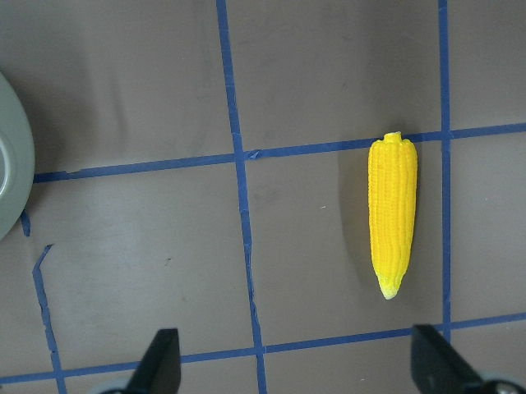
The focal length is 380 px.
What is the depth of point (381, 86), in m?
0.421
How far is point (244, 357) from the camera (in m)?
0.474
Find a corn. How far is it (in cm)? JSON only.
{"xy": [391, 155], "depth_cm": 39.4}
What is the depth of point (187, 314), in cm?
45.9
